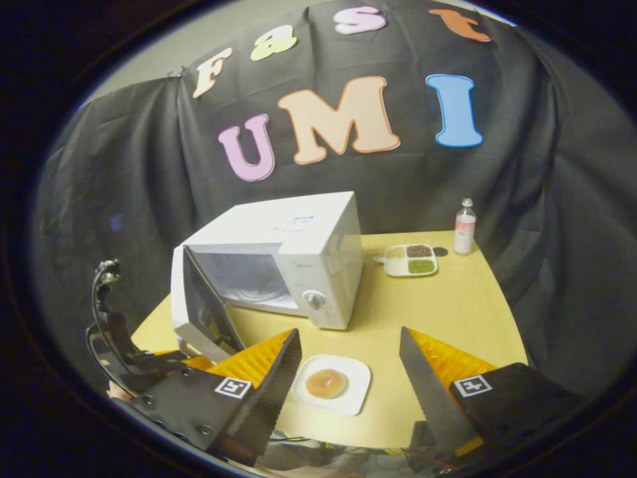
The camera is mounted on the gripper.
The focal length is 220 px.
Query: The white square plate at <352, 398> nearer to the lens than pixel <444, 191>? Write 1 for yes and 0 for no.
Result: 1
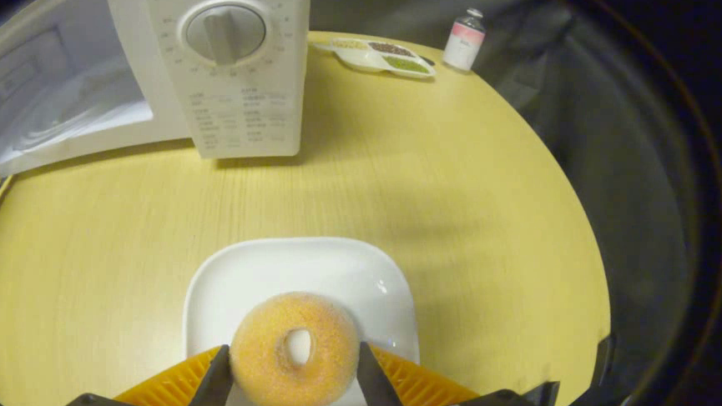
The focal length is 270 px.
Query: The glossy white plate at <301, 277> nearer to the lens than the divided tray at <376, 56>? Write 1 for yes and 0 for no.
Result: 1
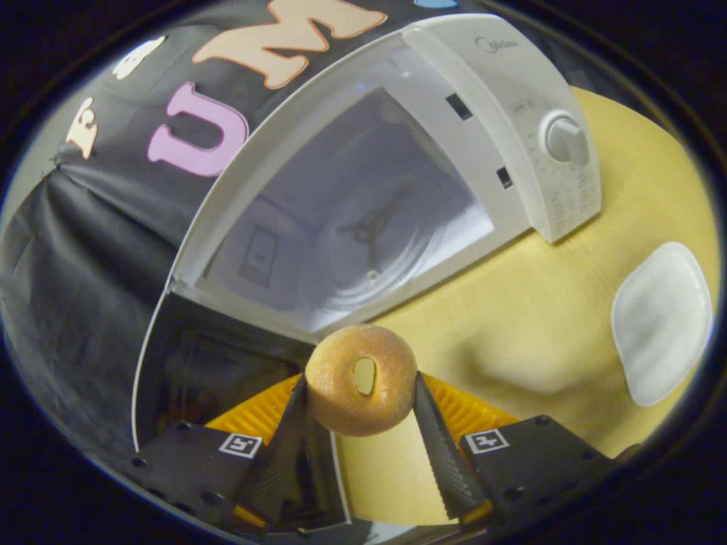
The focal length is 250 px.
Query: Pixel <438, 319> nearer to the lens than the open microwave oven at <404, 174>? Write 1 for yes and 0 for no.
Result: 1
